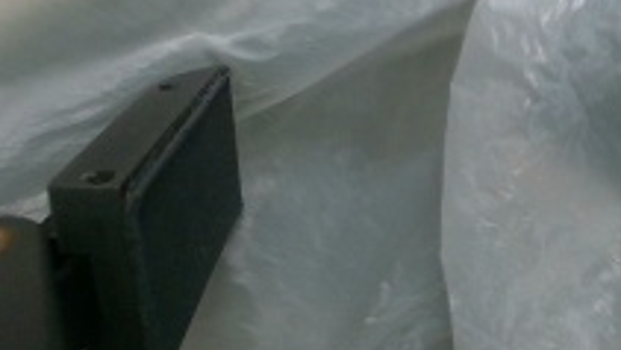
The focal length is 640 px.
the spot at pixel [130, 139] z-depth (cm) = 8.8
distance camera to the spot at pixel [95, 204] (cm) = 7.7
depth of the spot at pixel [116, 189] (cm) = 7.6
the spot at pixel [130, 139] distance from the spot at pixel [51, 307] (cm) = 2.7
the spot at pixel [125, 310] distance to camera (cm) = 8.1
